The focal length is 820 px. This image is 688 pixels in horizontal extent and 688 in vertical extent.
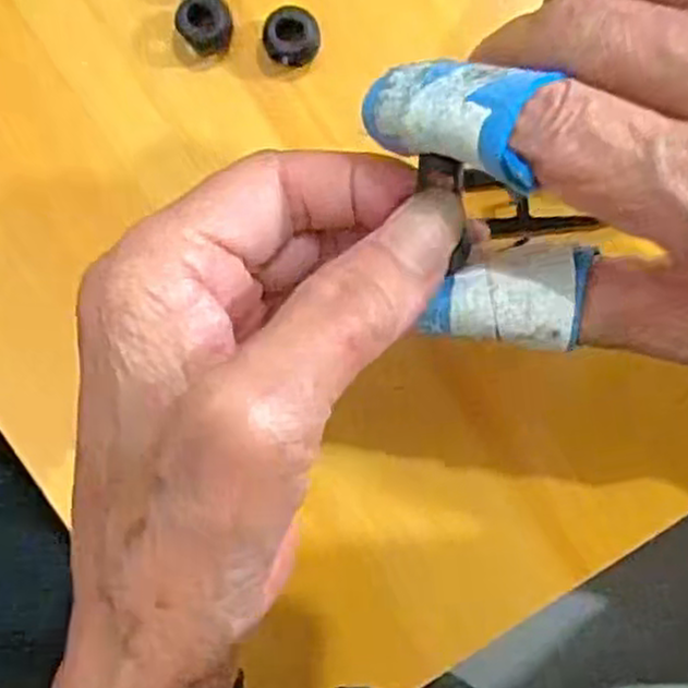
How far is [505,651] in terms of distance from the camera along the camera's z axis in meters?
0.388

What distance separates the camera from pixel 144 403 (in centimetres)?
15.4

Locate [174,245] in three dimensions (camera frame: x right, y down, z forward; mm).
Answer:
(-34, -20, 167)

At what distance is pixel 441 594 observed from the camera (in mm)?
275

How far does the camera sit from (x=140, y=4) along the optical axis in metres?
0.272

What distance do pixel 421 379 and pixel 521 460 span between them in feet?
0.142

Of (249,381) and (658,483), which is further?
(658,483)

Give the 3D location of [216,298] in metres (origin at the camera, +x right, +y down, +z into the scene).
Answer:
(-0.026, -0.009, 0.172)

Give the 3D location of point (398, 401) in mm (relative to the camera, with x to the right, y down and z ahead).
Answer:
(18, 19, 276)

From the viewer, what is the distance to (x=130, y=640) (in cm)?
15.6

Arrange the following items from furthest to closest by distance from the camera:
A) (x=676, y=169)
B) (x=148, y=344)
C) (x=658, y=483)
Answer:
(x=658, y=483) → (x=148, y=344) → (x=676, y=169)

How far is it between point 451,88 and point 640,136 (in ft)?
0.122

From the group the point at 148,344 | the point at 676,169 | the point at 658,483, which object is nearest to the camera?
the point at 676,169

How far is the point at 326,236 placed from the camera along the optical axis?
198mm

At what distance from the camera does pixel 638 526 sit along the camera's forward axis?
10.58 inches

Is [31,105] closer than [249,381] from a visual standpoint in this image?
No

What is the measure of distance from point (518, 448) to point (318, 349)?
0.143 metres

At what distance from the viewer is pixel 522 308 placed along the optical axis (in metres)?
0.175

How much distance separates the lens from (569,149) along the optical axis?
14.4 centimetres

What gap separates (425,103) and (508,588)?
176 mm

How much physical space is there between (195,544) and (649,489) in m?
0.176

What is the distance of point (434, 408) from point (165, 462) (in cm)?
14.1

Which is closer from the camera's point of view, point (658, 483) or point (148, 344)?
point (148, 344)
